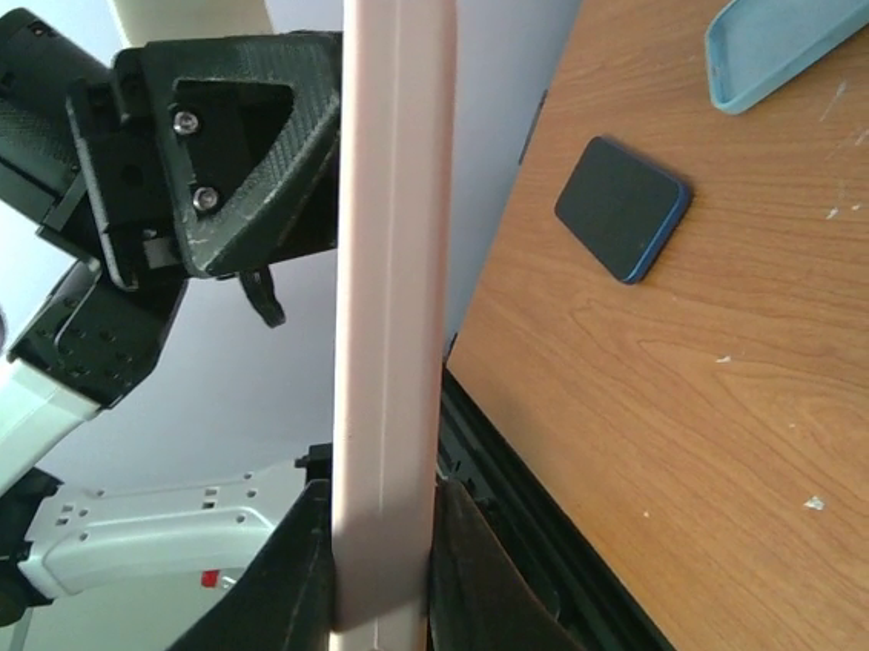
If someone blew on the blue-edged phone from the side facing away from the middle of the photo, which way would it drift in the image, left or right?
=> left
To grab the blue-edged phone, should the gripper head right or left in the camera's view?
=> right
